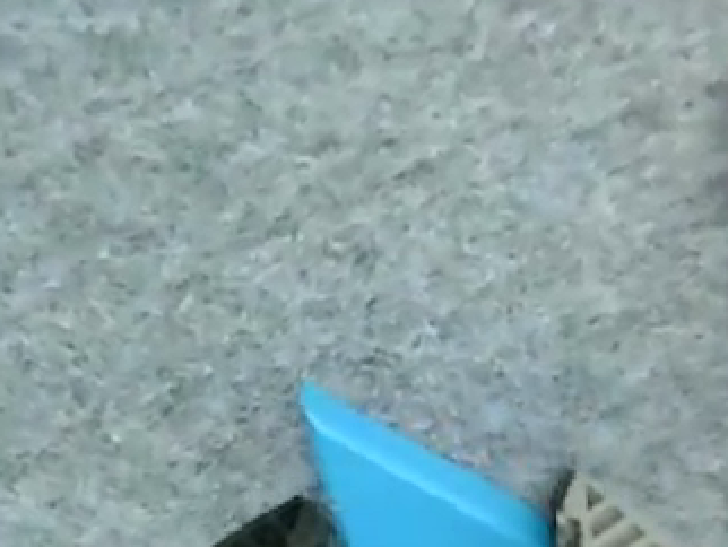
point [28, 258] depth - 11.7 centimetres
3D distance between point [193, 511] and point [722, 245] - 7.0 centimetres
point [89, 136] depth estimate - 11.2 centimetres
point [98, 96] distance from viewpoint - 11.0 centimetres
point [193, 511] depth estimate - 12.5 centimetres
